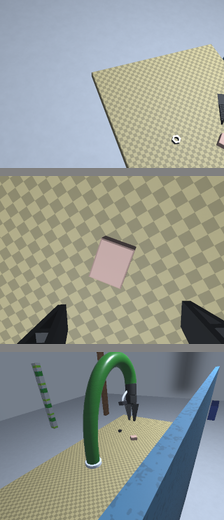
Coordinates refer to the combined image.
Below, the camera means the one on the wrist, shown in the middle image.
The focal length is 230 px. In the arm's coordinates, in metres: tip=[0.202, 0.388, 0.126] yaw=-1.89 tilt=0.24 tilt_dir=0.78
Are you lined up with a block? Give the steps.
Block: at (112, 261)
Going straight down, the gripper lands at: (138, 261)
Error right in the picture ≈ -0.024 m
Error up in the picture ≈ 0.005 m
Picture right, in the arm's axes = (cos(yaw), sin(yaw)) = (cos(-1.89), sin(-1.89)) = (-0.314, -0.949)
Picture up, in the arm's axes = (-sin(yaw), cos(yaw)) = (0.949, -0.314)
Move = error right · picture right + error up · picture up = -0.024 · (-0.314, -0.949) + 0.005 · (0.949, -0.314) = (0.012, 0.021) m
Target = tip + move = (0.202, 0.388) + (0.012, 0.021) = (0.214, 0.409) m
Distance to move = √(0.012² + 0.021²) = 0.024 m
Lined up (within 0.02 m)? 0.024 ≥ 0.02, so no
